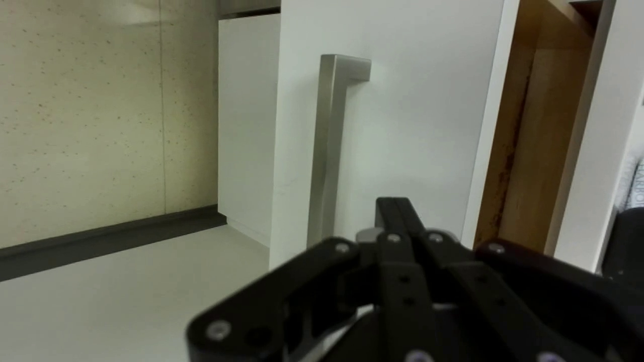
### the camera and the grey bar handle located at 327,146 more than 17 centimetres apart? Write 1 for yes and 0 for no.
1

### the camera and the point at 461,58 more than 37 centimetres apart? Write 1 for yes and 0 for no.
0

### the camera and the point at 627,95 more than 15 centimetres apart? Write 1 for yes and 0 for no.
1

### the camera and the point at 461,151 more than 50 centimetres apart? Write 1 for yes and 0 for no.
0

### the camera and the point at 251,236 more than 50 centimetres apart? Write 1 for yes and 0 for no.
1

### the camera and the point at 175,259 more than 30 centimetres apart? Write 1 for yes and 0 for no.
1

